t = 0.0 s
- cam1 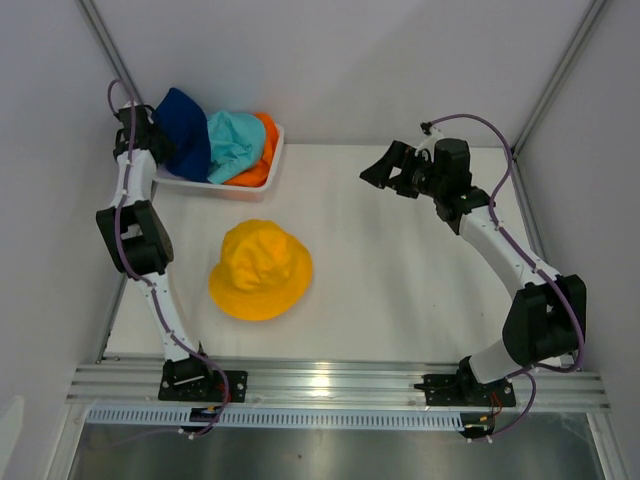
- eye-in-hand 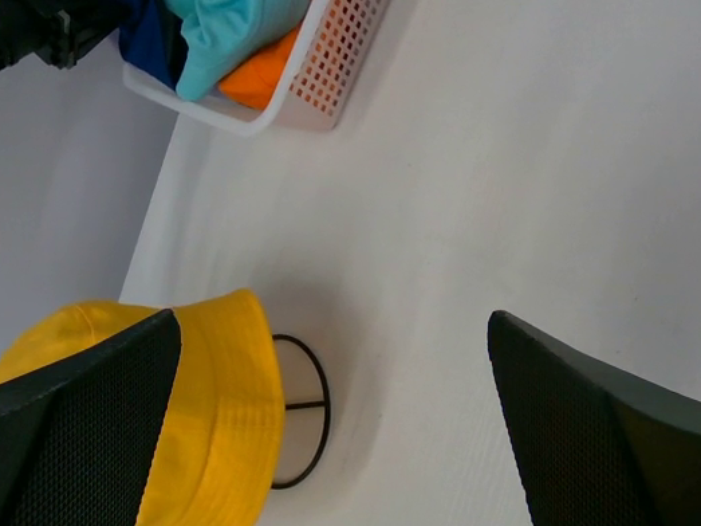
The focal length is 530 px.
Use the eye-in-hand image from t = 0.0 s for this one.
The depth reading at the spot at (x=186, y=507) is 36 cm.
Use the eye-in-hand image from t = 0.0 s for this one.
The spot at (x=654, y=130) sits 34 cm from the camera.
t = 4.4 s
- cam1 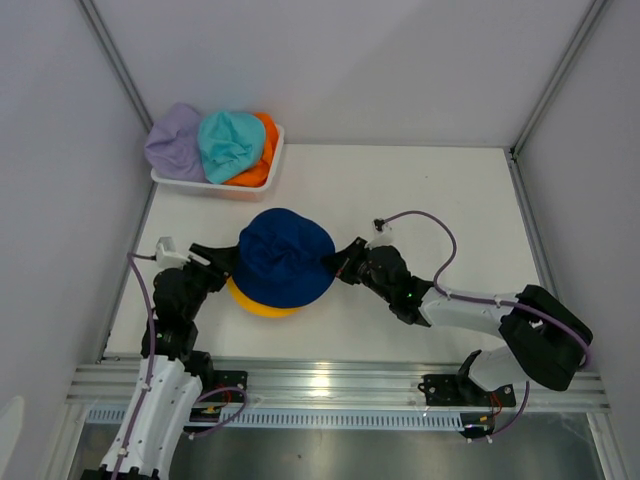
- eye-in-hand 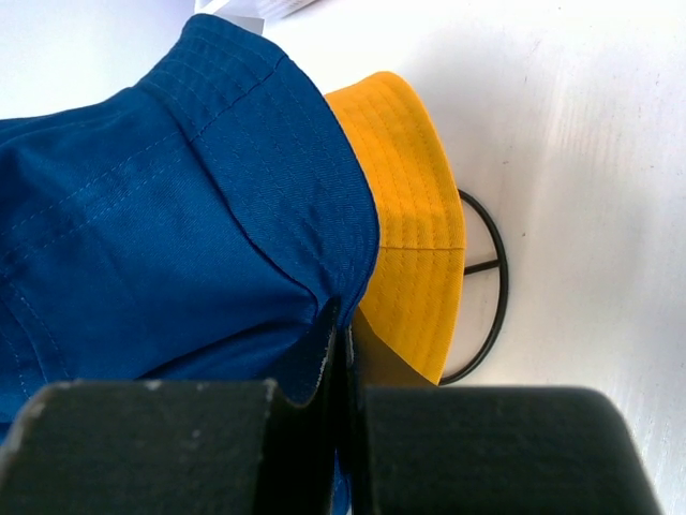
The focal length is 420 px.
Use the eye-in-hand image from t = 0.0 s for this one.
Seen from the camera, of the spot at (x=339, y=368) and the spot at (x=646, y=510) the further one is the spot at (x=339, y=368).
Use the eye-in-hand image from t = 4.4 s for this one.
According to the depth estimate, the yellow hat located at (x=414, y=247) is 18 cm from the camera.
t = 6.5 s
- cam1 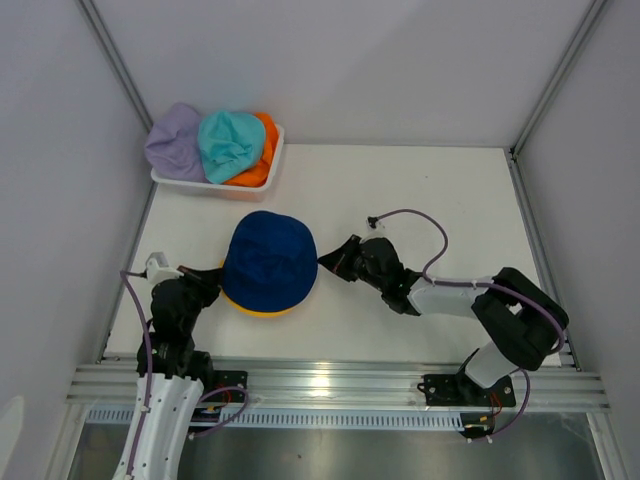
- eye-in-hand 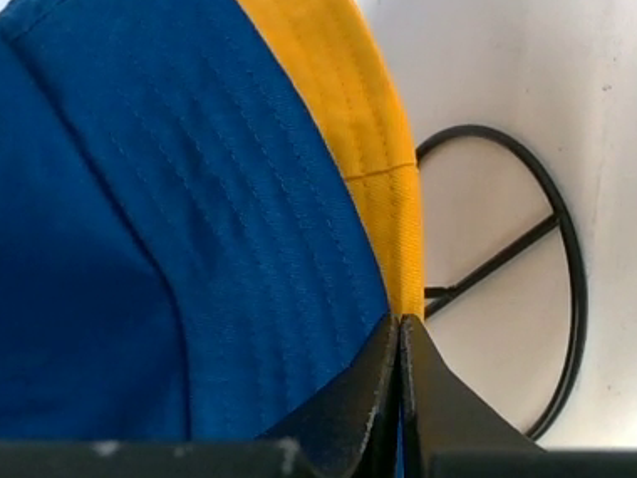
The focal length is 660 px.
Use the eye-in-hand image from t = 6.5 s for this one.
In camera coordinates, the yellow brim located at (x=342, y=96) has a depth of 16 cm.
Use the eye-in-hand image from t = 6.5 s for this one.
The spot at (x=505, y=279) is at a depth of 26 cm.
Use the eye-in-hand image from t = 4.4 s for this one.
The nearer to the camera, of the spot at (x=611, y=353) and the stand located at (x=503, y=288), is the spot at (x=611, y=353).
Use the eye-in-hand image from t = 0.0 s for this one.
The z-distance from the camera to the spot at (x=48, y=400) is 8 cm.
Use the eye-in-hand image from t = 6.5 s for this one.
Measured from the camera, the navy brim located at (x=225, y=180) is 17 cm away.
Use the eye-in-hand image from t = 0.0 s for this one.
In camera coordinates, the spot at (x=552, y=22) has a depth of 40 cm.
